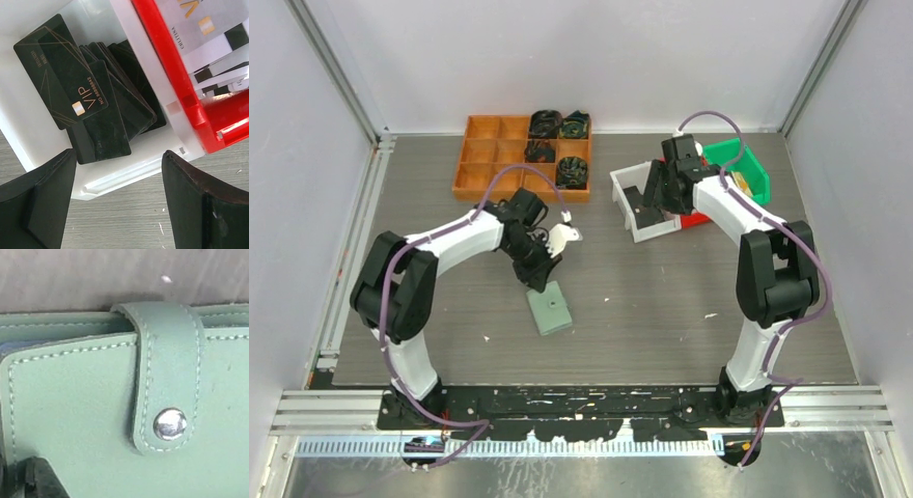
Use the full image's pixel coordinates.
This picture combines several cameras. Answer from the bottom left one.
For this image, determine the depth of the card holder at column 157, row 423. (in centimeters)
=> roughly 15.3 cm
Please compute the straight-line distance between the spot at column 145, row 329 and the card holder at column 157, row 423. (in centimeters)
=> roughly 2.8 cm
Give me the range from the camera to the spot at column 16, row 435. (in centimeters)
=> roughly 13.6 cm
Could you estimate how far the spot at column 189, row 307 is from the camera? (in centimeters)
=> roughly 16.1 cm
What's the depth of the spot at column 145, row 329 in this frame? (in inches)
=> roughly 5.8 in
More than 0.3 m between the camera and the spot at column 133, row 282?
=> no
